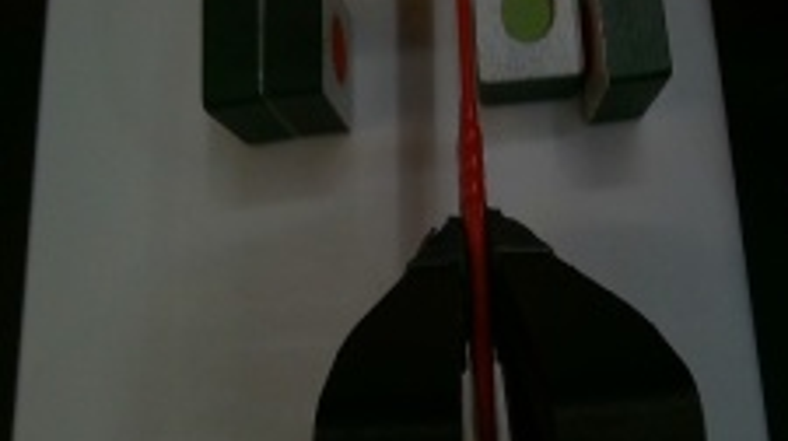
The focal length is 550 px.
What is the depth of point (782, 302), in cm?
20.7
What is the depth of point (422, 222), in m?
0.223
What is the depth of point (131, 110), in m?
0.242
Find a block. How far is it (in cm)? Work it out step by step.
Position in the image: (625, 22)
Opposite edges: (583, 29), (663, 29)
Apparent size = 663 - 583 = 80 px
True size ≈ 2.9 cm
Distance = focal length × true size / apparent size = 550 × 2.9 / 80 = 19.9 cm
